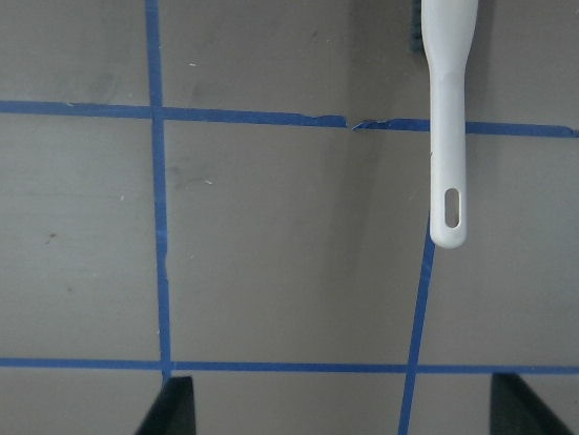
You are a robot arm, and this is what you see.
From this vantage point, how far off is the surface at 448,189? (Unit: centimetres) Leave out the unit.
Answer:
33.3
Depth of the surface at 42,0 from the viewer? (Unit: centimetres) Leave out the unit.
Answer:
36.5
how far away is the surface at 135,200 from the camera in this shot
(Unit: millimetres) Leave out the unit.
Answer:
416
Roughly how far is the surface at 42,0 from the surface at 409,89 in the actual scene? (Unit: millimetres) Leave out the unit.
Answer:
288
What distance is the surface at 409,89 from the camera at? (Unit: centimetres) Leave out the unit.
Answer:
39.0
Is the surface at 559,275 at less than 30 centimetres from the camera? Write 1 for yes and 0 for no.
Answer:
0
